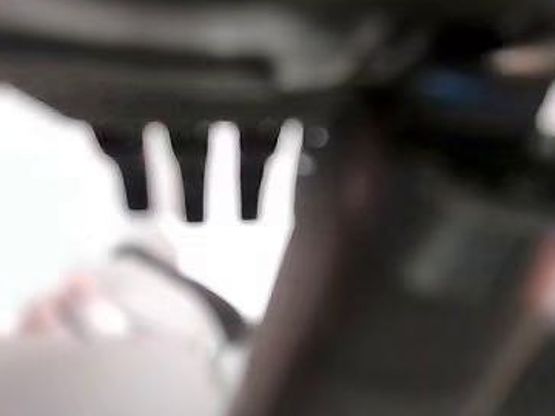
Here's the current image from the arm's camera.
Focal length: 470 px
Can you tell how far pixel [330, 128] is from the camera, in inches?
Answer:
Roughly 2.5 inches from the viewpoint.
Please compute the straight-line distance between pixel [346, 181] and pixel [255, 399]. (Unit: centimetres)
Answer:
It comes to 4.8 centimetres.
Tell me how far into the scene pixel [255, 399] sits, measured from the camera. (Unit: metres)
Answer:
0.084 metres or so.
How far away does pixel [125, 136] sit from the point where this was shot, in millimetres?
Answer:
Close to 131 millimetres.
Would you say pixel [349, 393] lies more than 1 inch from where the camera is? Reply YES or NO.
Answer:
YES
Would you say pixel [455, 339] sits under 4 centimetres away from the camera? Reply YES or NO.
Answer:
NO
